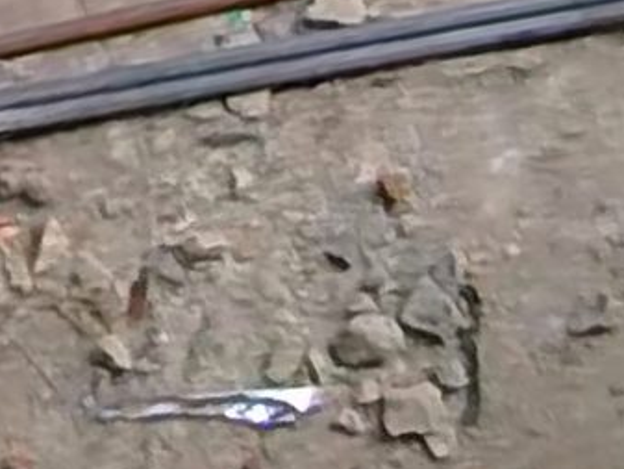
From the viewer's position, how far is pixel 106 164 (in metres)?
0.562

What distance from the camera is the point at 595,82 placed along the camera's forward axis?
0.563 m

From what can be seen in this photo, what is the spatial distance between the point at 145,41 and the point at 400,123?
106 mm

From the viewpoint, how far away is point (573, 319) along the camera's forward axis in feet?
1.760

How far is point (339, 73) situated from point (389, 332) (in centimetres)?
10.5

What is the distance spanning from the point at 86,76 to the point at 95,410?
12.9 centimetres

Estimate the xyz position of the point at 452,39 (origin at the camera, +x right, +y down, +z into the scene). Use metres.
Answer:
(0.055, -0.077, 0.560)

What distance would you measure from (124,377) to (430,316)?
115 millimetres

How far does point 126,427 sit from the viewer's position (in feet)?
1.771

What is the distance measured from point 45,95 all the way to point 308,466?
0.579ft

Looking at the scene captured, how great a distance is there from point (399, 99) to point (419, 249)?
0.060 metres

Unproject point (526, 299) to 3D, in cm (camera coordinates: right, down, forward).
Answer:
(8.1, 2.5, 54.1)

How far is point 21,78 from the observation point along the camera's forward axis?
22.27 inches

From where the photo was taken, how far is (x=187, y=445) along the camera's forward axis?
1.752 ft

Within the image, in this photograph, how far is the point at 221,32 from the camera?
1.863ft

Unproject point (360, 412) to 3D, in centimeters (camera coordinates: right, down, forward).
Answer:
(1.8, 6.6, 53.4)

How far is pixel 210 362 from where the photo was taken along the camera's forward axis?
540mm

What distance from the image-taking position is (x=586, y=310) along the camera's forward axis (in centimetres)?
53.4
